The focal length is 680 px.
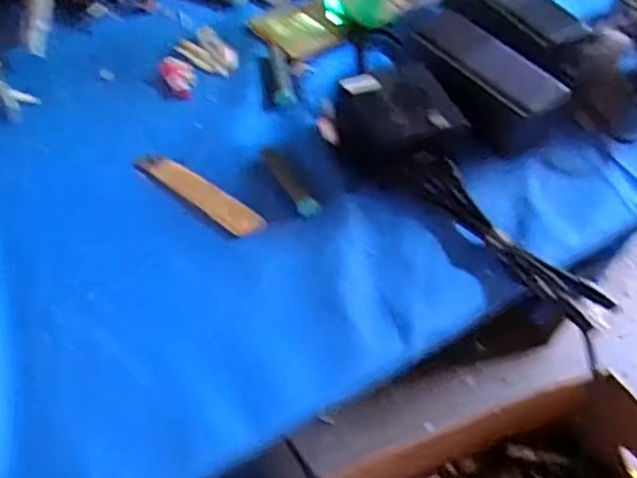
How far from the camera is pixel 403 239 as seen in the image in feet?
1.55

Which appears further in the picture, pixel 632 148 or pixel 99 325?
pixel 632 148

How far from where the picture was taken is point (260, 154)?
508mm

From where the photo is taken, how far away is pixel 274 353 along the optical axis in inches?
16.18

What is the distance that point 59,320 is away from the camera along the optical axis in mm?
403

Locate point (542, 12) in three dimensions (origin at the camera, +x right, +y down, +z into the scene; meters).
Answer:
(0.195, -0.197, 0.600)

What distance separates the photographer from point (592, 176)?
534mm

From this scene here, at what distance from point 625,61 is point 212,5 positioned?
1.200 ft

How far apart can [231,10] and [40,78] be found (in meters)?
0.19

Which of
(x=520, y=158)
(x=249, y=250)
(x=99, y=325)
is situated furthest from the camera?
(x=520, y=158)

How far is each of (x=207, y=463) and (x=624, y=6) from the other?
1.796 ft

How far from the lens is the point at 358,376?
0.41m

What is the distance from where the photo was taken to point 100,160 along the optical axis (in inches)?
19.09

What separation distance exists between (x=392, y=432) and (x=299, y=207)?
0.73 meters

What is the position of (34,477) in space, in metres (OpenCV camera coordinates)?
(-0.149, 0.125, 0.347)

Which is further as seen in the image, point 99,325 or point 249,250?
point 249,250

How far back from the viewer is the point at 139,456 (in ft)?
1.19

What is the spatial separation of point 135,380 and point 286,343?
9.3 cm

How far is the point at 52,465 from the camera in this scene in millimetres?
353

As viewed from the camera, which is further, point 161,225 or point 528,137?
point 528,137

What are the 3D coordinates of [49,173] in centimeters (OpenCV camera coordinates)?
(-19.1, -4.6, 47.1)

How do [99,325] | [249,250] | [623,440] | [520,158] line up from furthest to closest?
[623,440] > [520,158] > [249,250] > [99,325]

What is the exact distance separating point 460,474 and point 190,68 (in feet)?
2.35
